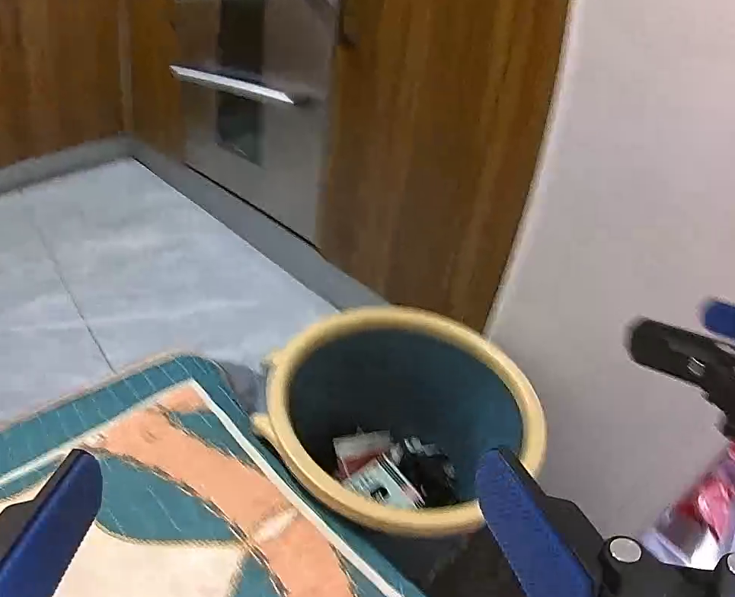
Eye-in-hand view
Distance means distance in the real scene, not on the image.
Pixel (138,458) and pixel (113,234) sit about 0.923 m from each other.
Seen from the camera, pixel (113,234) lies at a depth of 1.079 m.
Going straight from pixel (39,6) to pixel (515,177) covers 1.482 m.
